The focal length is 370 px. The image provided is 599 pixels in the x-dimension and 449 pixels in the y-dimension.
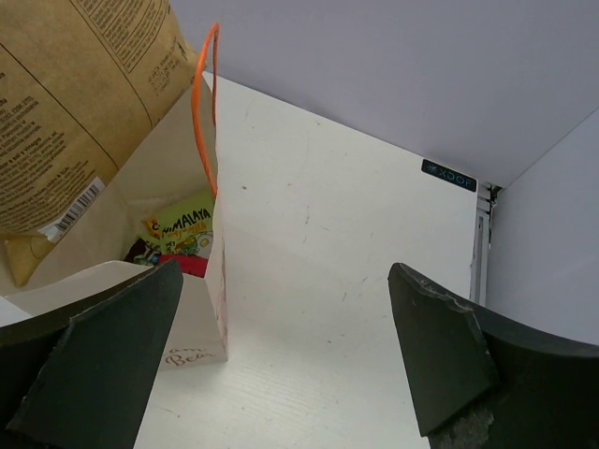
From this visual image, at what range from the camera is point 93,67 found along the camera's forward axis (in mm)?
195

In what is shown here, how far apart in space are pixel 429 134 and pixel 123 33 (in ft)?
1.868

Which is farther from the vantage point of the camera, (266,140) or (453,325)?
(266,140)

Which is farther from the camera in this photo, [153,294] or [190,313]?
[190,313]

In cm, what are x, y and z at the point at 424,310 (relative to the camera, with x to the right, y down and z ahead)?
(3.7, 2.4, 10.9)

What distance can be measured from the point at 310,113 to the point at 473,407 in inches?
26.29

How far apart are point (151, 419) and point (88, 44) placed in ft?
1.258

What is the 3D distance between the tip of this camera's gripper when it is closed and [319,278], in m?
0.388

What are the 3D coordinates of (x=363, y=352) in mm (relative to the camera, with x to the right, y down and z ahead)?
(85, 164, 491)

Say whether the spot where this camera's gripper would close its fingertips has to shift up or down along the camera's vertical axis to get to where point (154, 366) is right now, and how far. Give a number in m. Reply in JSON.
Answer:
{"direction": "down", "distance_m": 0.030}

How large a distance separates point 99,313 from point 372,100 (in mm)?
632

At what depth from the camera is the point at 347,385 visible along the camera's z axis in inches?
18.36

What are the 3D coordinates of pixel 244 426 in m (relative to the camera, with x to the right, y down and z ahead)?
(-0.064, 0.228, 0.422)

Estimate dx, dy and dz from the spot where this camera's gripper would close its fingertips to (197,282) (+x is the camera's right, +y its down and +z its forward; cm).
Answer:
(-5.8, 1.6, 8.1)

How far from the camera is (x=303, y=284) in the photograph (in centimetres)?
52.3

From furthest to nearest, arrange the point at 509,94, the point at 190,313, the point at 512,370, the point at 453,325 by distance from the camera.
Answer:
the point at 509,94 → the point at 190,313 → the point at 453,325 → the point at 512,370

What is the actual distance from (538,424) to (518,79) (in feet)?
2.000

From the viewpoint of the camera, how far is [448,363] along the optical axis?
3.60 inches

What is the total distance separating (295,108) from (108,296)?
0.642 metres

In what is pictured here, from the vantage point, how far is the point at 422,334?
0.364ft

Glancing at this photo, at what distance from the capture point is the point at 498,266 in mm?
622

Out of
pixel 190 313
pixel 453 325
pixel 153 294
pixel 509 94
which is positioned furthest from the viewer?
pixel 509 94

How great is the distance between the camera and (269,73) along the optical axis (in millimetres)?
667

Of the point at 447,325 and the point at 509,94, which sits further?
the point at 509,94

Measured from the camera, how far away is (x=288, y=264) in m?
0.534

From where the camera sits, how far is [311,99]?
68.3 centimetres

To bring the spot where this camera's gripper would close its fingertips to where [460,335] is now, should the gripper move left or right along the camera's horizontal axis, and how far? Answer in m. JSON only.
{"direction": "right", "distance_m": 0.044}
